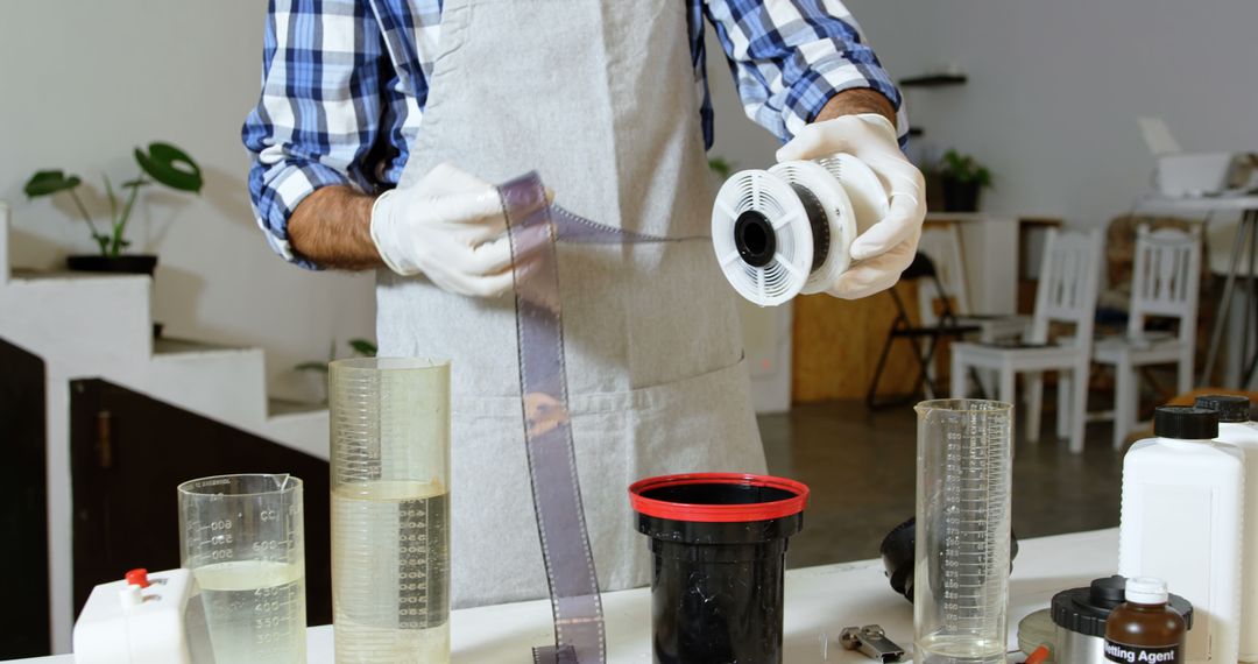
object width the white latex glove located at (895, 179)	0.10 m
object width the white plastic film reel located at (792, 225)	0.08 m
farthest of the plant pot located at (113, 263) and the white plastic film reel located at (792, 225)	The plant pot
the plant pot located at (113, 263) real-world length	0.15 m
camera range to the white latex glove located at (895, 179)	1.26 m
